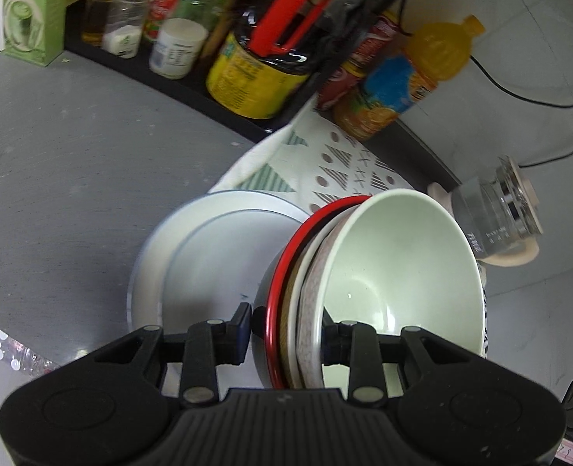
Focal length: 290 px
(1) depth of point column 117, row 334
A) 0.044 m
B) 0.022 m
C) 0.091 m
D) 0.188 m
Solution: D)
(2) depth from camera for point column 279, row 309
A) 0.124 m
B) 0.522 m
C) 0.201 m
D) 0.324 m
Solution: A)
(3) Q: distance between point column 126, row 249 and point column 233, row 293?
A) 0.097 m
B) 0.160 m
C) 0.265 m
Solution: A)
